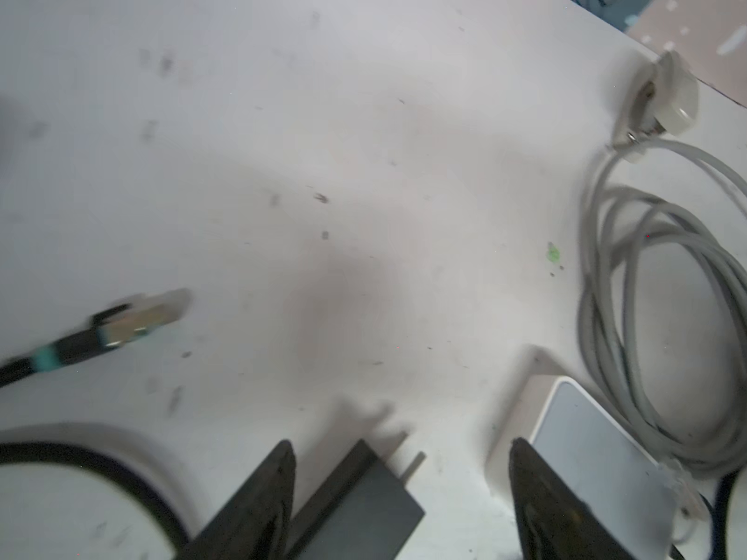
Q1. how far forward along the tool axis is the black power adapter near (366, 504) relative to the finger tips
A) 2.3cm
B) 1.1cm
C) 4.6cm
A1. B

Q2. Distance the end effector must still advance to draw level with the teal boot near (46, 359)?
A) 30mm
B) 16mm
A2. A

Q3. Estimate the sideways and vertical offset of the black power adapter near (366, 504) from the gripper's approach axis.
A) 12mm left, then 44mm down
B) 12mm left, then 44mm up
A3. A

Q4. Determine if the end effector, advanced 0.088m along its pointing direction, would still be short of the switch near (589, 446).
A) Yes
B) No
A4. B

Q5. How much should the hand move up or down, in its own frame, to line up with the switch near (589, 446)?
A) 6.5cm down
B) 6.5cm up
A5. A

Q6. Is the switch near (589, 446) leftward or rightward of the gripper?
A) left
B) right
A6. B

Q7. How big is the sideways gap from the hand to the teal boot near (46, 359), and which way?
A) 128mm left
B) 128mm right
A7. A

